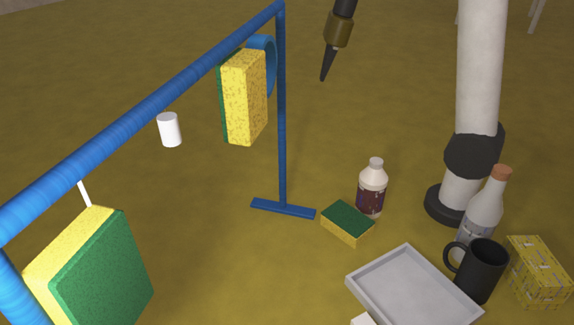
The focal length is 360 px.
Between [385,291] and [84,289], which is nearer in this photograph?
[84,289]

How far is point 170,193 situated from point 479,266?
2.334 ft

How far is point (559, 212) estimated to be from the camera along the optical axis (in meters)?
0.877

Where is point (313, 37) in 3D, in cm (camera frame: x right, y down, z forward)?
(14.3, -66.8, 194.8)

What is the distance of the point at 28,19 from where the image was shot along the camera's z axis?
225.3 cm

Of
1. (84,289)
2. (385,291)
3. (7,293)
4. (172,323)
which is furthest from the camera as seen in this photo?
(385,291)

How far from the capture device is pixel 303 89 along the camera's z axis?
56.57 inches

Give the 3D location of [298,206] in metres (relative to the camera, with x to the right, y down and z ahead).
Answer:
(0.029, 0.107, 0.880)

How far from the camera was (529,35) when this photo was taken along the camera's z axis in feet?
6.437

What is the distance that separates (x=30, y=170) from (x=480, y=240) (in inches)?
44.69

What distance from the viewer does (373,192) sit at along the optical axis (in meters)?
0.813

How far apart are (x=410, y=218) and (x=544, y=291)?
292 mm

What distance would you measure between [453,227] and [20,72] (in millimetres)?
1790

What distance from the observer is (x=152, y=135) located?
45.93 inches

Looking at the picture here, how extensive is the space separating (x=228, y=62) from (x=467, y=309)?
2.001ft

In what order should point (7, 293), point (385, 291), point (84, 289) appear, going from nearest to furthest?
point (7, 293), point (84, 289), point (385, 291)

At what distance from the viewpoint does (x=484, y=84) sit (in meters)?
0.671

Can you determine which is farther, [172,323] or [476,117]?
[476,117]

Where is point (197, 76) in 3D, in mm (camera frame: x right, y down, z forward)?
(-90, -86, 366)

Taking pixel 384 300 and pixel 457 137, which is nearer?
pixel 384 300

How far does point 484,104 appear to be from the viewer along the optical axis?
2.264ft

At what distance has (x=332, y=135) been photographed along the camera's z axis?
3.804 feet

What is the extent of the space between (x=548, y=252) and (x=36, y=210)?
0.811m
